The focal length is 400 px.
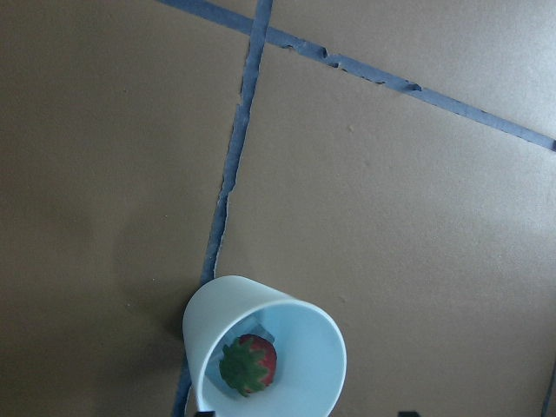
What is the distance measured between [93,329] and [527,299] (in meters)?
0.38

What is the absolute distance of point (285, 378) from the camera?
22.9cm

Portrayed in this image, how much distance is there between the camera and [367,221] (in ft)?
0.98

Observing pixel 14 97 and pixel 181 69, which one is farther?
pixel 181 69

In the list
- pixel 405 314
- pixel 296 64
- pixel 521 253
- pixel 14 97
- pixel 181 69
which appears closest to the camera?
pixel 14 97

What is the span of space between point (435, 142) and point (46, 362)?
302 mm

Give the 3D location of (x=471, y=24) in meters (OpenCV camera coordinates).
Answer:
(0.151, -0.146, 0.316)

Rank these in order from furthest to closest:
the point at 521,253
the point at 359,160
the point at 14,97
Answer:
the point at 521,253 > the point at 359,160 > the point at 14,97

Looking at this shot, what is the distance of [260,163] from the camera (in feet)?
0.85

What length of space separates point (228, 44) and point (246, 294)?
14.7cm

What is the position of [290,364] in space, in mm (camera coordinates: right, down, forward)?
(7, 88, 231)

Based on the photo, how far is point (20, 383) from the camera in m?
0.22

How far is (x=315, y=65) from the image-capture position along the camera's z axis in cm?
26.6

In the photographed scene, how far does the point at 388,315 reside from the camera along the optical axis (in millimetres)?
321

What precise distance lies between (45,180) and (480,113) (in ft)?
1.05

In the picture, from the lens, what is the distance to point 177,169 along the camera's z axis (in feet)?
0.78

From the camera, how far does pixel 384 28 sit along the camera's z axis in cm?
28.4

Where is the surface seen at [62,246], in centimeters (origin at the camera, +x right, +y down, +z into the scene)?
(-11.7, 1.9, 21.9)

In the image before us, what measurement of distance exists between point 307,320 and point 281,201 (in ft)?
0.28

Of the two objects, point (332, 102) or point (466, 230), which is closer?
point (332, 102)

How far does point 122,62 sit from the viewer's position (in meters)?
0.22

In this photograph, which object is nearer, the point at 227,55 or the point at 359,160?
the point at 227,55

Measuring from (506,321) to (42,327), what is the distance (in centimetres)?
38.2
